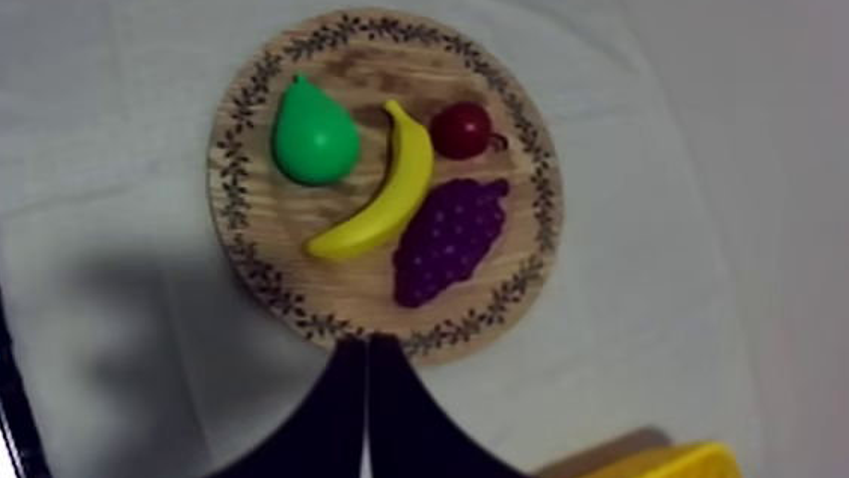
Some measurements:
**Tell me if the green pear would slide into a 3.3 cm opening without touching the sides. True or false?**
false

**What's the distance to the tan wooden board from the camera position (centimetres)?**
42.4

**camera to the cloth distance pls
Report lengths in centimetres.**
40.4

